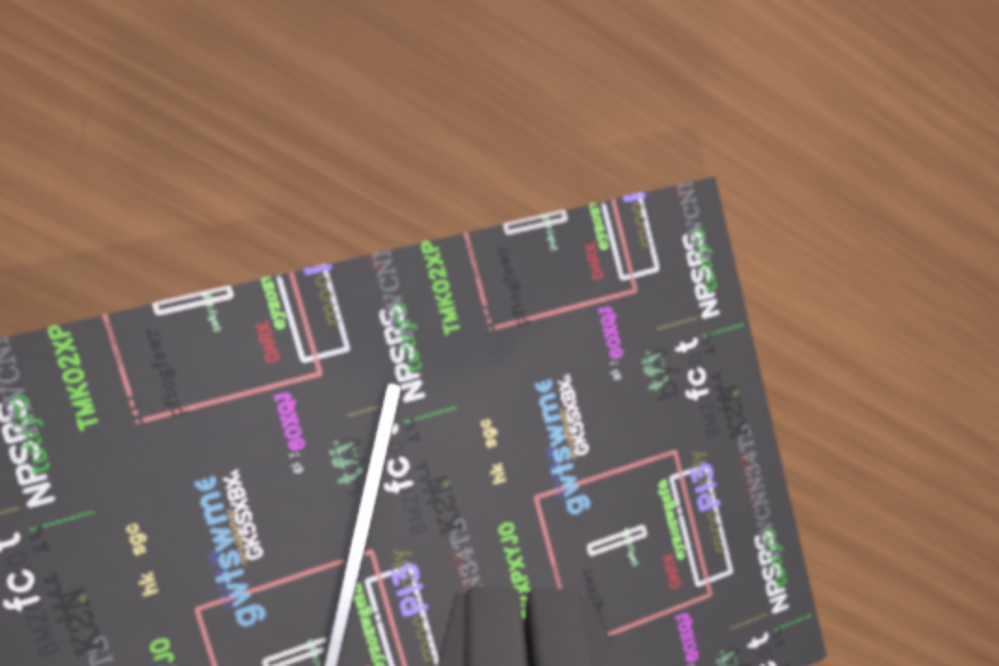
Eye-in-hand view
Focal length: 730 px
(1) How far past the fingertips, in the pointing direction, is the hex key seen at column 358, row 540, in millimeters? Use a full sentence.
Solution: The approach-axis offset between the TCP and the hex key seen at column 358, row 540 is 43 mm.
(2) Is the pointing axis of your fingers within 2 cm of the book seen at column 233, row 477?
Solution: No.
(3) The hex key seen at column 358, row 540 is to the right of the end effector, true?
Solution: No.
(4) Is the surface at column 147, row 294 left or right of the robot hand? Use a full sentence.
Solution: To reach the surface at column 147, row 294, the hand has to go left.
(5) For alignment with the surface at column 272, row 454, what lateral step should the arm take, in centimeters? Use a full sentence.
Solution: Centering the tool tip on the surface at column 272, row 454 calls for a sideways translation of 4.6 cm to the left.
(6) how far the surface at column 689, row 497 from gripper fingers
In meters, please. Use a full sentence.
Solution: From the fingertips, the distance to the surface at column 689, row 497 comes to 0.083 m.
